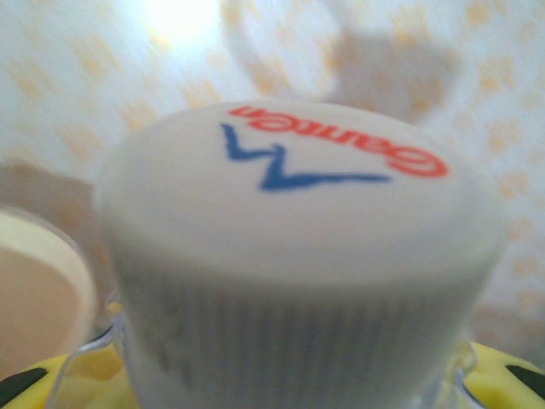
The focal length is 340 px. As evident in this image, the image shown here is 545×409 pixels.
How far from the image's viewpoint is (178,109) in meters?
0.46

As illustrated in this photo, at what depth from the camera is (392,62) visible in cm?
44.2

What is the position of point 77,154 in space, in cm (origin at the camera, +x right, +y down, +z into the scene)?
(-27.7, -7.4, 48.3)

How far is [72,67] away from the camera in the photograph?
0.43 m

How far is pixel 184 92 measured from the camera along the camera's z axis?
0.45 meters

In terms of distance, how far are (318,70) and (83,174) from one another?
0.37 meters

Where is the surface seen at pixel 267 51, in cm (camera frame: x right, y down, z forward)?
(-0.1, -19.8, 43.0)

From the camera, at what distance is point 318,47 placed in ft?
1.41

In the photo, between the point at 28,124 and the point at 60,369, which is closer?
the point at 60,369

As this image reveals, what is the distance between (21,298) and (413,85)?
1.895 feet

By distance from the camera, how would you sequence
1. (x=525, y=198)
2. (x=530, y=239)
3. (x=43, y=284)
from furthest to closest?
(x=530, y=239) → (x=525, y=198) → (x=43, y=284)

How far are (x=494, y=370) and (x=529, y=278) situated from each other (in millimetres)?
749

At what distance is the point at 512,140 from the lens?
0.50m

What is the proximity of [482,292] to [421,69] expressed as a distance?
0.43 meters

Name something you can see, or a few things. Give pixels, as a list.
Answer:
- white-capped bottle [281, 214]

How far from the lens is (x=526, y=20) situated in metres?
0.42

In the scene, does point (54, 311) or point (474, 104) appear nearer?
point (54, 311)

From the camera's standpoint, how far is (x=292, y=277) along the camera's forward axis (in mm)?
121
